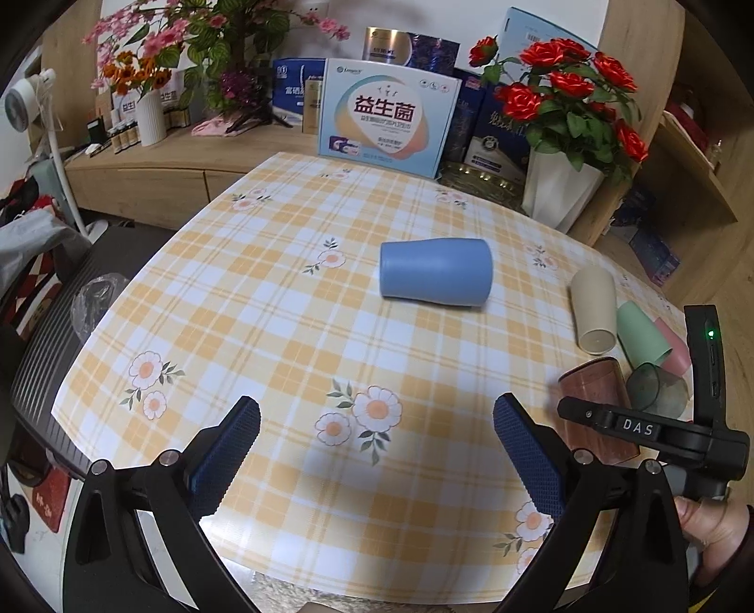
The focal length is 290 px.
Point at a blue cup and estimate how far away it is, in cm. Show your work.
Pixel: (436, 274)
Endpoints: (379, 269), (493, 274)
Size in the image = sqrt((493 - 379)^2 + (274 - 269)^2) = 114 px
Real size ≈ 10.8 cm
Depth = focal length * real size / size in the image = 290 * 10.8 / 114 = 27.5 cm
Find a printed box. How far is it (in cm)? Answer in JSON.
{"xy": [387, 118], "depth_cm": 49.8}
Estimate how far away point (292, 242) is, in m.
0.332
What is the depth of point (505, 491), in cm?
18.9
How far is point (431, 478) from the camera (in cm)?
19.3
